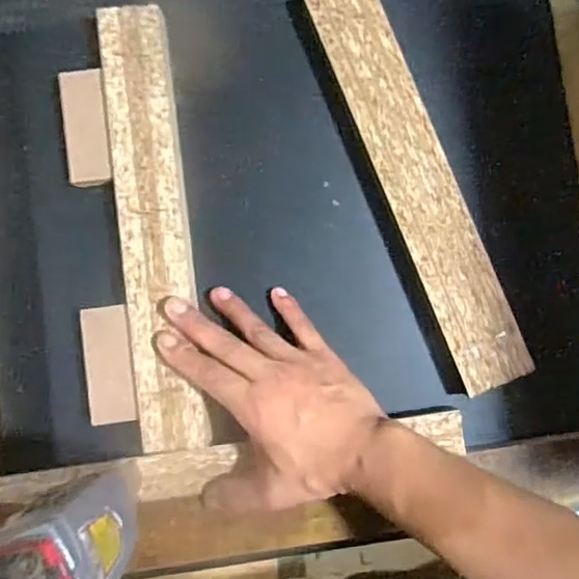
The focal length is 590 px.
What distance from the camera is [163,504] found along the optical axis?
1.369ft

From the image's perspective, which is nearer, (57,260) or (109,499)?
(109,499)

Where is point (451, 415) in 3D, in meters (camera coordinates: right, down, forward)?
(0.113, 0.087, 0.405)

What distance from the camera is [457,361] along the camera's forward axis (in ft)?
1.330

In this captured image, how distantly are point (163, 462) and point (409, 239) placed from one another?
227 millimetres

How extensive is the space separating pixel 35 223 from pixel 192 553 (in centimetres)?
25.8

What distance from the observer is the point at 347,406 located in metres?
0.383

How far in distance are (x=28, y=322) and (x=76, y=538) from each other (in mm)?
227

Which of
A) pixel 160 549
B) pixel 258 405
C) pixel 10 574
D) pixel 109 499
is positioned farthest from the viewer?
pixel 160 549

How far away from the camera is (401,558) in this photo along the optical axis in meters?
0.436

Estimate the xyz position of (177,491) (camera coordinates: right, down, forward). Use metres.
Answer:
(-0.073, 0.135, 0.410)

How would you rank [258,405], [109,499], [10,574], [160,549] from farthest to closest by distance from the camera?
1. [160,549]
2. [258,405]
3. [109,499]
4. [10,574]

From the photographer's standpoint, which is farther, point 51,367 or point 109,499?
point 51,367

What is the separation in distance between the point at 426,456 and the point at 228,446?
0.452 ft

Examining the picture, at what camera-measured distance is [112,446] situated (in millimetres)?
446

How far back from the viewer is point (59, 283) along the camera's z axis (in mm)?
454

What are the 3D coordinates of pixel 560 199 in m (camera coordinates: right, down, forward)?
(0.209, -0.069, 0.435)

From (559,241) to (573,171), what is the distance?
54 millimetres

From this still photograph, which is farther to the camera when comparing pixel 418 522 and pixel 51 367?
pixel 51 367

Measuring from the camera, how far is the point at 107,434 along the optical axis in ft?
1.465

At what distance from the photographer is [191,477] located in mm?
410

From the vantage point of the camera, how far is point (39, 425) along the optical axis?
444 millimetres

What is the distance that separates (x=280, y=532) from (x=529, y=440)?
0.186m
